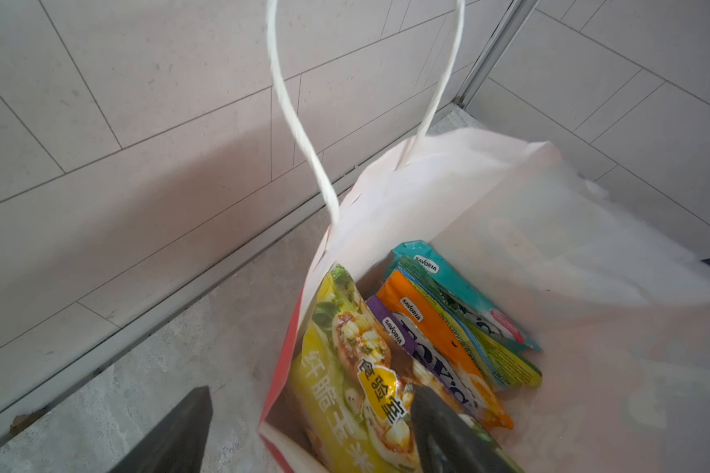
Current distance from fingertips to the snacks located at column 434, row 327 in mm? 197 mm.
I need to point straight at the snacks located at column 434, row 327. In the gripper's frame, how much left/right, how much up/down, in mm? 111 mm right, 98 mm down.
